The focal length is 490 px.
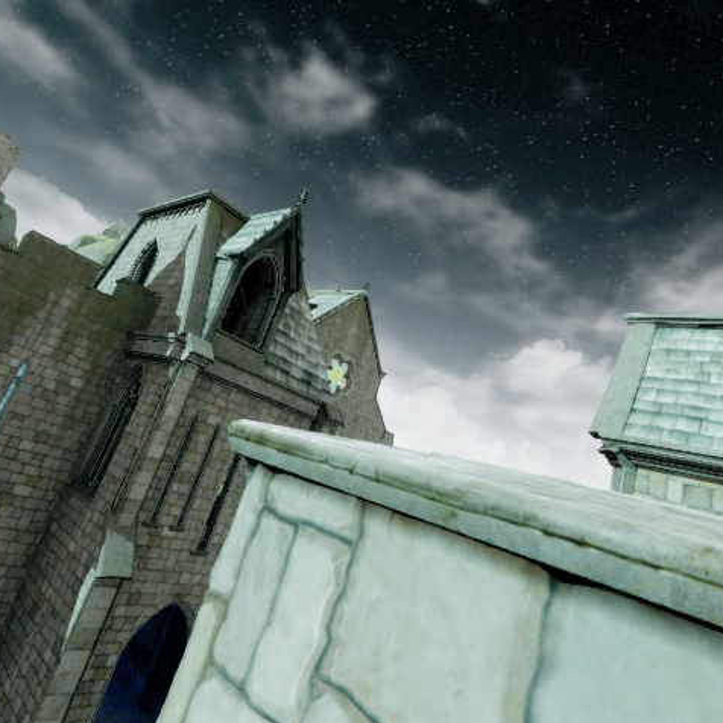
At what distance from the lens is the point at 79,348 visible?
17.0m

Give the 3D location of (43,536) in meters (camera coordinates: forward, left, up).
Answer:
(16.66, 10.32, -5.59)

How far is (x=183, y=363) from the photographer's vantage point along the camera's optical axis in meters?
15.7

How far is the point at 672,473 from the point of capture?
11909mm

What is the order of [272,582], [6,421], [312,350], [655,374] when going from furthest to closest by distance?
[312,350]
[6,421]
[655,374]
[272,582]

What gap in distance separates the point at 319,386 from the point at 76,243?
5038 cm

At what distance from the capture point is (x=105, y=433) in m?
17.3

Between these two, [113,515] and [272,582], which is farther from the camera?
[113,515]

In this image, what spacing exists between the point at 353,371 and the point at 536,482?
43.4m

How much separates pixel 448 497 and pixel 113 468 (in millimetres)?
16812

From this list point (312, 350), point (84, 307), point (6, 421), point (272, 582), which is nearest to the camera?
point (272, 582)

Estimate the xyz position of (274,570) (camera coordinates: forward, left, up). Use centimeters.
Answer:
(119, 20, -48)

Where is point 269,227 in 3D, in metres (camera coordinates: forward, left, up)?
(17.70, 3.40, 5.05)

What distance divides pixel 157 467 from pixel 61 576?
12.6 feet

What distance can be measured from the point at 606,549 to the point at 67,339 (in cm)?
1898

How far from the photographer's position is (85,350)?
56.1 feet

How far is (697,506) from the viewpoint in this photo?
11393 mm

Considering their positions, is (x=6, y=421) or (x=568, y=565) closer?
(x=568, y=565)

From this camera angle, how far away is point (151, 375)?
643 inches

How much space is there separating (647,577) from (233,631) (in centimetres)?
91

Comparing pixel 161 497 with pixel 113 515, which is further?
pixel 161 497

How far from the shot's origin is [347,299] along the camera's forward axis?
143ft

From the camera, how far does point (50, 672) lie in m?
13.4
